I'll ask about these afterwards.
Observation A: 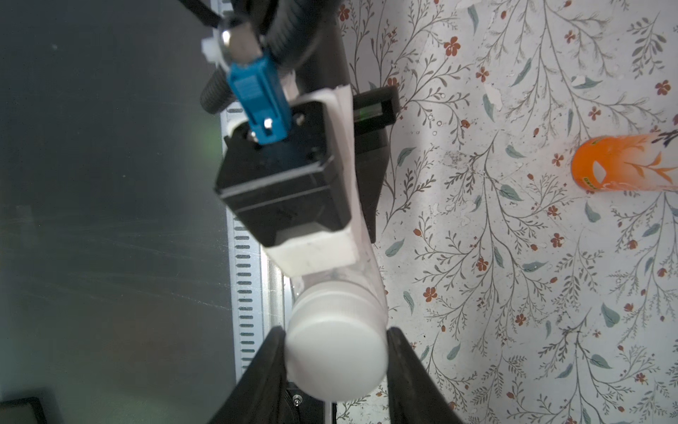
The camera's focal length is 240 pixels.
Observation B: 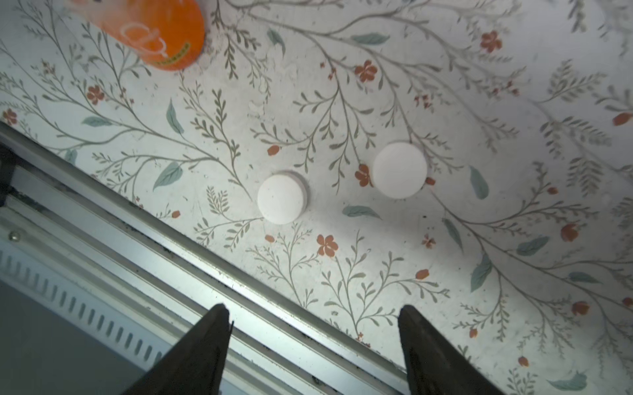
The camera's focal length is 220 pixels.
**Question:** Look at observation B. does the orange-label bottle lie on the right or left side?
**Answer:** left

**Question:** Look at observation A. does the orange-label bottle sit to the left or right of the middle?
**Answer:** right

